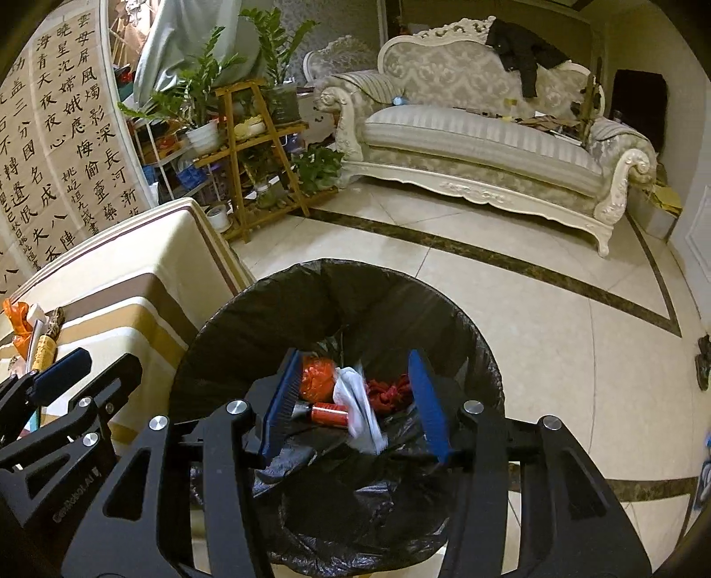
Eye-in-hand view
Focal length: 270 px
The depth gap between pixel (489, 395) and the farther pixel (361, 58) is 241.0 cm.
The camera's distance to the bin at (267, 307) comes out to 28.2 cm.
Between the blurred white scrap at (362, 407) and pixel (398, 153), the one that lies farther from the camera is pixel (398, 153).
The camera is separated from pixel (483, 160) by 107.1 cm.
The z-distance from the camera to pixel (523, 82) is 107.0 cm.
